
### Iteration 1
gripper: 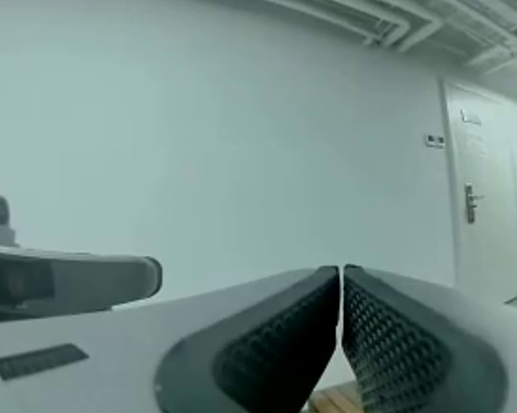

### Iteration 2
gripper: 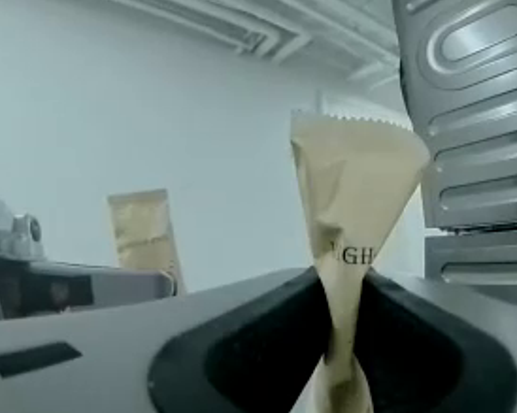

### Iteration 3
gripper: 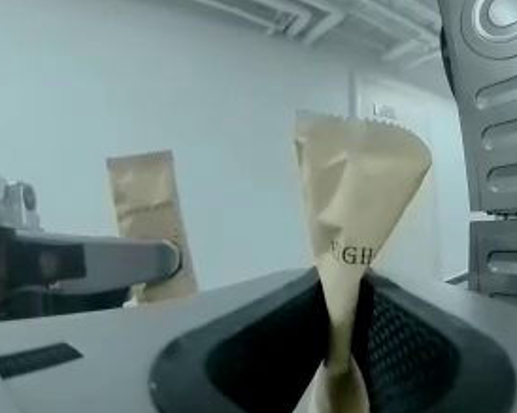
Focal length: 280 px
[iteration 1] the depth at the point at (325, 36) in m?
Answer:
approximately 1.70m
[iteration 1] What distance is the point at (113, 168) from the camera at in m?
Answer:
approximately 1.45m
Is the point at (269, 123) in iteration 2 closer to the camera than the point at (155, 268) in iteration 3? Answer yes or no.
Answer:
no
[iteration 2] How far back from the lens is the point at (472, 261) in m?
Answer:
approximately 0.52m
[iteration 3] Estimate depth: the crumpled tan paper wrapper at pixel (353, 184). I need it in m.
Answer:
approximately 0.08m
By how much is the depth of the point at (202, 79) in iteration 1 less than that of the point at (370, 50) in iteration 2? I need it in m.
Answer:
0.50m
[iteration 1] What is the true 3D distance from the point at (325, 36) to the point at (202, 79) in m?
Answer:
approximately 0.92m
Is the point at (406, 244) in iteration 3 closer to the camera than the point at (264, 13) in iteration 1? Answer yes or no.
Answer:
no
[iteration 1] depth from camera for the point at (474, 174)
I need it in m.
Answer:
approximately 1.95m
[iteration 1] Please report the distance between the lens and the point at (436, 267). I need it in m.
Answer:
approximately 1.82m
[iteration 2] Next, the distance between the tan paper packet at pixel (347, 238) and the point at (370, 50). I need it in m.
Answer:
approximately 2.54m
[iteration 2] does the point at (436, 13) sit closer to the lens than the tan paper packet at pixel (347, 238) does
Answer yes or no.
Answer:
no
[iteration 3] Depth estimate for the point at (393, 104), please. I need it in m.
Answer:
approximately 2.32m
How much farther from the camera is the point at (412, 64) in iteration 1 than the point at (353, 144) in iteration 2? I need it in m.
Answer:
1.77m
